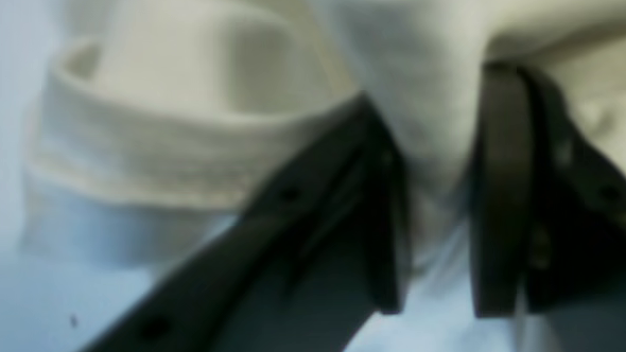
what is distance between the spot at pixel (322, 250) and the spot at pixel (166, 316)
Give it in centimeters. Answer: 2.3 cm
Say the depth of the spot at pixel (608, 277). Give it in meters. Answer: 0.071 m
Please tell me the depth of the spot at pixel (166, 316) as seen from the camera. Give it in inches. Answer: 2.7 in
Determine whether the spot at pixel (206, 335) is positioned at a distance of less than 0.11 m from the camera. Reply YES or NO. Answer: YES
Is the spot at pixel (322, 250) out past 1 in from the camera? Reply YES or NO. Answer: YES
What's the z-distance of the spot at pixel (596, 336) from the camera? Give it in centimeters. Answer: 7.7 cm
